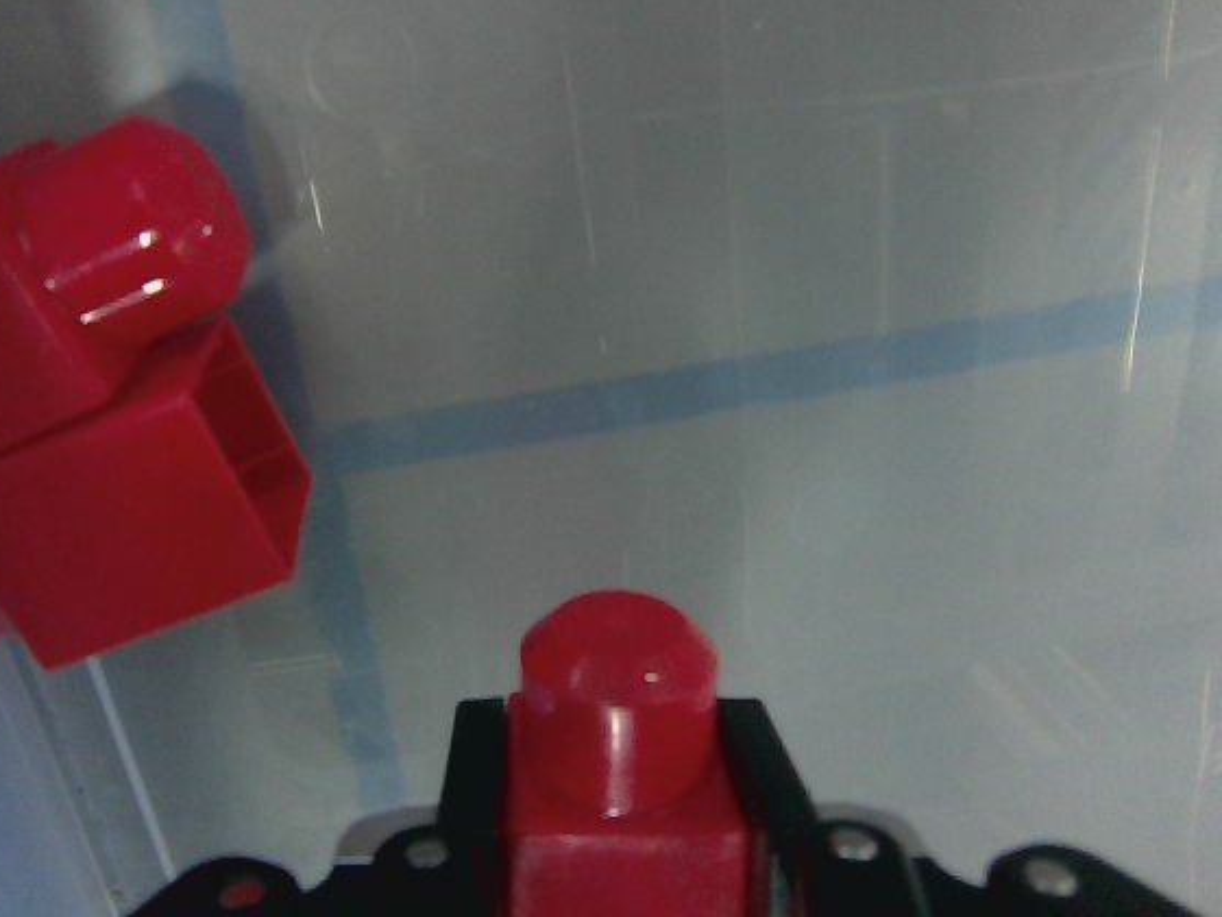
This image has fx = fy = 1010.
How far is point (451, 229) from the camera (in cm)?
16.0
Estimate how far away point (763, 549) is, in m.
0.192
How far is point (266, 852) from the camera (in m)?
0.202
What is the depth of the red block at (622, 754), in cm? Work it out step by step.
Actual size: about 2.8 cm
Endpoints: (508, 754), (719, 754)
Size in the image = 719 - 508 = 211 px
Distance from the camera = focal length * actual size / size in the image = 1010 * 2.8 / 211 = 13.4 cm
